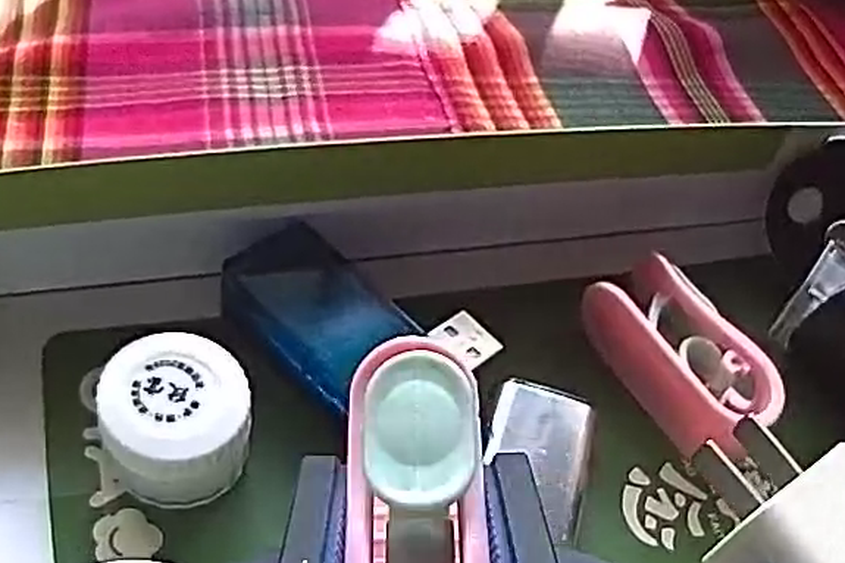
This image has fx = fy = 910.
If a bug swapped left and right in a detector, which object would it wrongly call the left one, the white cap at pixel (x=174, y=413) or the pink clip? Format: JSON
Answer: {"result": "the pink clip"}
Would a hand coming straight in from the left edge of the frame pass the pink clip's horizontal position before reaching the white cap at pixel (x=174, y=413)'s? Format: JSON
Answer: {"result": "no"}
